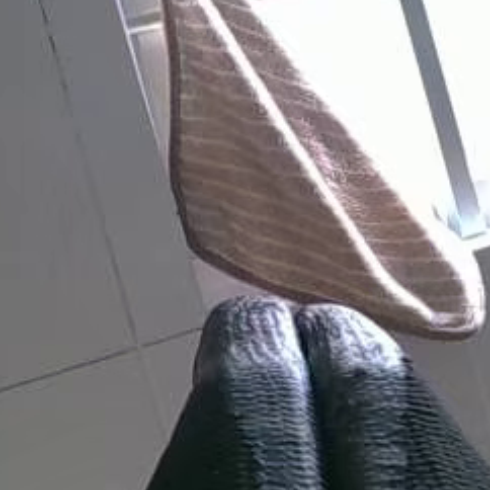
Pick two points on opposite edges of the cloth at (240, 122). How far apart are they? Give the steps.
Actual size ~ 11.0 cm
Edge pixels: (171, 180), (302, 71)
Size in the image = sqrt((302 - 171)**2 + (180 - 71)**2) = 170 px
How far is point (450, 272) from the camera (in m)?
0.469
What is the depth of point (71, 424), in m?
0.457
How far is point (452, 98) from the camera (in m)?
0.561
